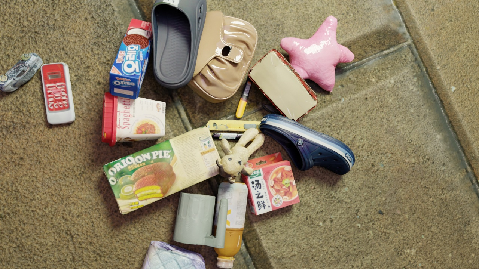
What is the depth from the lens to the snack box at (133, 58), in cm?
72.5
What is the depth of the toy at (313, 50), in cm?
86.0
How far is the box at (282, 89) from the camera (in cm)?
80.9
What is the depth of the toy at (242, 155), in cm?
77.0
